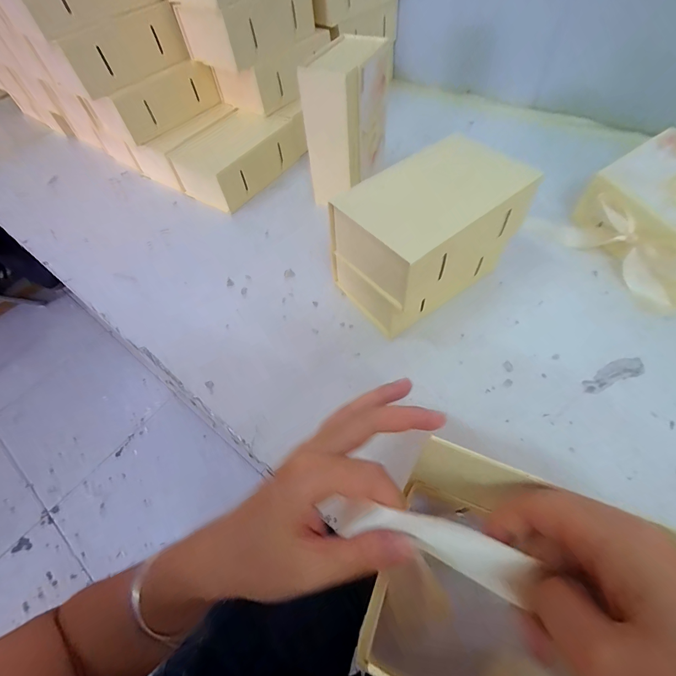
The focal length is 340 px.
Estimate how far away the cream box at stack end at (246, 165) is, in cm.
51.2
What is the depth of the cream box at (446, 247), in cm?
34.1
